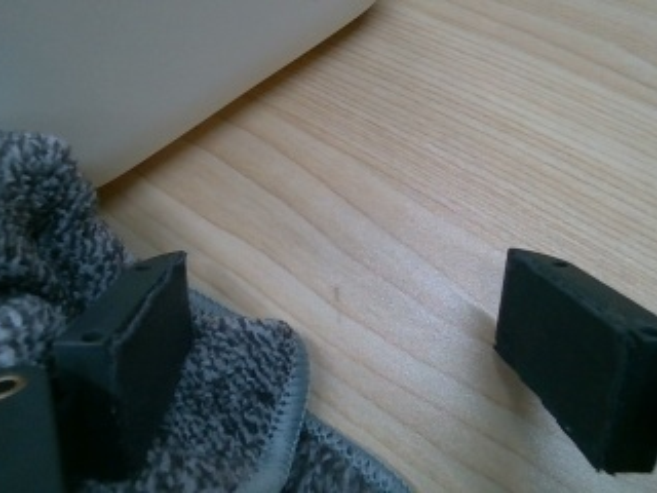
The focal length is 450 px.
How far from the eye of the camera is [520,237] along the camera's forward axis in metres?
0.122

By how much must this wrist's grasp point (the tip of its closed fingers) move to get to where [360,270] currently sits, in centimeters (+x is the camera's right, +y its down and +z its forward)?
(0.5, -0.2, 0.6)

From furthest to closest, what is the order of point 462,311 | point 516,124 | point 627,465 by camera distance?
point 516,124 > point 462,311 > point 627,465

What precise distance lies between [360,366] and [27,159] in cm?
8.3

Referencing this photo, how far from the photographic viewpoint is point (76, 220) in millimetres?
92

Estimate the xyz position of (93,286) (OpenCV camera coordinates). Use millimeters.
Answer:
(-51, 9, 93)

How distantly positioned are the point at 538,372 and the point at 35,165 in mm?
103

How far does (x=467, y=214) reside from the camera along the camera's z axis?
0.413 ft

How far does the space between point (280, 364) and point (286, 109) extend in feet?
0.305

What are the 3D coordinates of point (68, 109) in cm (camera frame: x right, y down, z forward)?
(-6.6, -3.5, 10.9)

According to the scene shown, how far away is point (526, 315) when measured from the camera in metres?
0.085

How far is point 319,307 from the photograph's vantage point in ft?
0.372

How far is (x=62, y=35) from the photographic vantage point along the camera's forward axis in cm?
10.1

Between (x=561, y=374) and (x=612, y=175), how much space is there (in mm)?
81

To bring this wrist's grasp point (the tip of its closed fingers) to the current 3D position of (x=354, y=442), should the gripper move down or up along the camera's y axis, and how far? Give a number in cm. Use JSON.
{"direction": "down", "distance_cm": 3.4}

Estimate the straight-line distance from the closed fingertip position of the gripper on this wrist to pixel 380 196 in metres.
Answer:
0.031

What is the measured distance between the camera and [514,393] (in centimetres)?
10.2

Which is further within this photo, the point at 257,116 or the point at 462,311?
the point at 257,116

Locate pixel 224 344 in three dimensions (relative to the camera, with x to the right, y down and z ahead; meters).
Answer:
(-0.021, 0.020, 0.090)

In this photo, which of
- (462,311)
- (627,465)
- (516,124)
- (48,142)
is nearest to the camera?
(627,465)

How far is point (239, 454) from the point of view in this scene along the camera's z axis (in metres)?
0.079

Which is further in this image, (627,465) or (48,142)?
(48,142)

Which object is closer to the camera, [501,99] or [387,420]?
[387,420]

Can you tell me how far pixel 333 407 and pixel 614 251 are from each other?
83 mm

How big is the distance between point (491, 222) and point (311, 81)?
0.079 m

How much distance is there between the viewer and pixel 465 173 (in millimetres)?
133

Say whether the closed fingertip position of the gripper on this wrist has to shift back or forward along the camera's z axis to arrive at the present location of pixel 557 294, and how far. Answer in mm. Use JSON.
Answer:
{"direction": "back", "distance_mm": 36}
